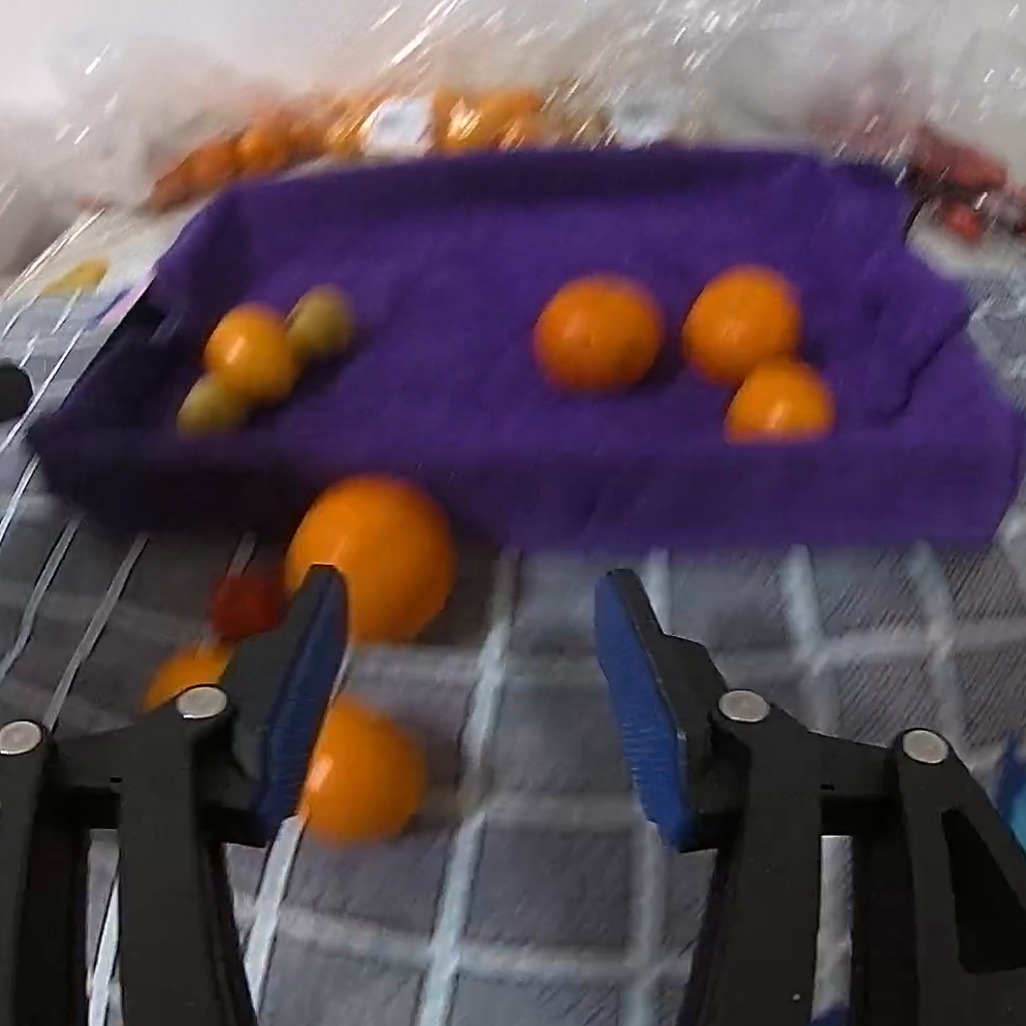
Q1. Hey, how wide's the round mandarin located at (x=598, y=340)? Measure in centimeters. Roughly is fine. Tell me briefly.
A1. The round mandarin located at (x=598, y=340): about 4 centimetres.

Q2. Next: the purple towel located at (x=448, y=256) or the round mandarin located at (x=598, y=340), which is closer to the camera? Answer in a sentence.
A2. The round mandarin is closer to the camera.

Q3. How far from the purple towel located at (x=448, y=256) is the round mandarin located at (x=598, y=340)? Measure in centimeters. Roughly is fine. Answer in a sentence.
A3. It comes to 12 centimetres.

